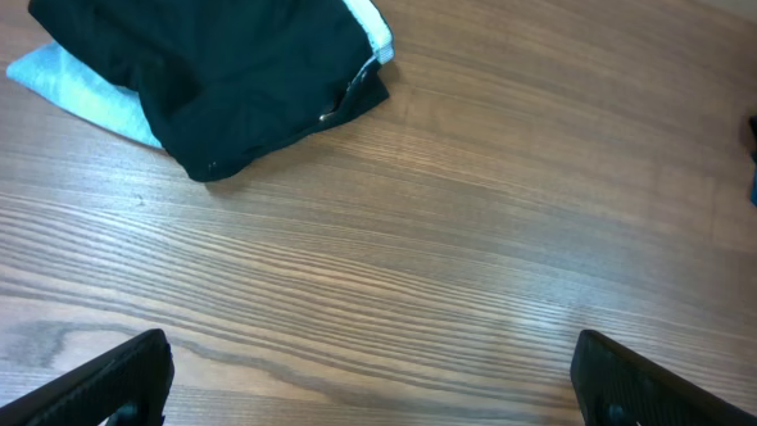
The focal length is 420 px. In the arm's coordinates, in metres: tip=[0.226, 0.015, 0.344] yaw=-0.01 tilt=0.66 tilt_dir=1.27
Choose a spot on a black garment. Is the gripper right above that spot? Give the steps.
Black garment: pixel (236, 48)
Spot straight below the gripper: (297, 291)
Offset right in the picture ≈ -0.071 m
Offset up in the picture ≈ 0.229 m
Picture right, in the arm's axes = (cos(yaw), sin(yaw)) = (cos(-0.01), sin(-0.01)) = (1.000, -0.010)
Picture up, in the arm's axes = (-sin(yaw), cos(yaw)) = (0.010, 1.000)
Move = offset right × picture right + offset up × picture up = -0.071 × (1.000, -0.010) + 0.229 × (0.010, 1.000) = (-0.069, 0.230) m
Target = tip + move = (0.226, 0.015) + (-0.069, 0.230) = (0.157, 0.245) m
Length of the move = √((-0.069)² + 0.230²) = 0.240 m
Lined up (within 0.02 m)? 0.240 ≥ 0.02, so no
